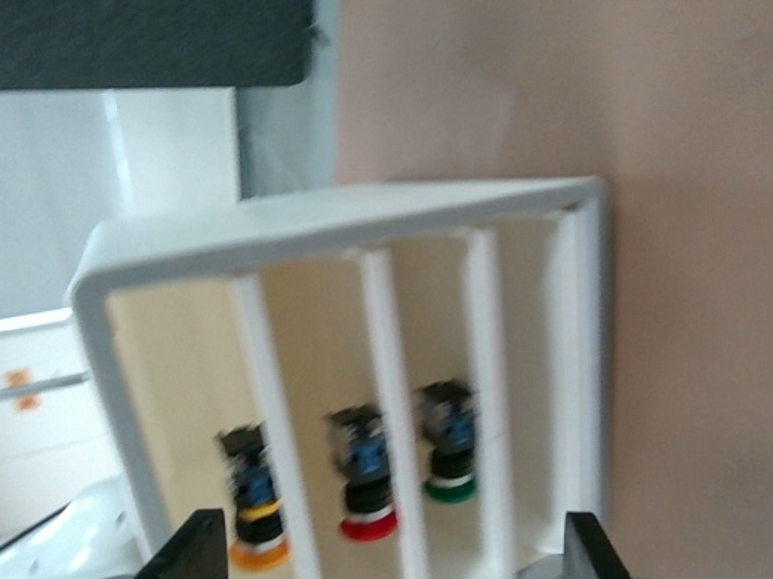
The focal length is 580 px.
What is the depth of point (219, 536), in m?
0.147
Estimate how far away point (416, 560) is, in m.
0.355
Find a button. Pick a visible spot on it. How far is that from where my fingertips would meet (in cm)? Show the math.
Where the fingertips would meet: at (395, 543), depth ≈ 16.4 cm
Button: at (259, 533), depth ≈ 33.3 cm
Ahead = object depth − fingertip depth = 33.3 − 16.4 = 16.9 cm
Right of the fingertips ≈ -8.9 cm
Down from the fingertips ≈ 5.9 cm
Distance = √(ahead² + right² + down²) = √(16.9² + (-8.9)² + 5.9²) = 20.0 cm
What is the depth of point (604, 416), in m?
0.399
